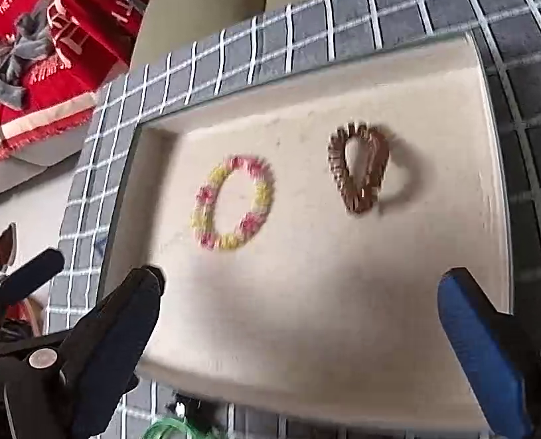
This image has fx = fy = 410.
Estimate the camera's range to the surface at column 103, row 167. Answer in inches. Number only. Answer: 17.4
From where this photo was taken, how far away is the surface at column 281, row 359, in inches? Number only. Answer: 9.5
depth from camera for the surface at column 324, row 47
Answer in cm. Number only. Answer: 30.4
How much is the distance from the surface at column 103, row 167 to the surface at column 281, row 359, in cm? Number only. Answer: 31.6
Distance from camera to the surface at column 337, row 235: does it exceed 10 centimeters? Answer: Yes.
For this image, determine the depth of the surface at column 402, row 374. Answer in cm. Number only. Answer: 19.9
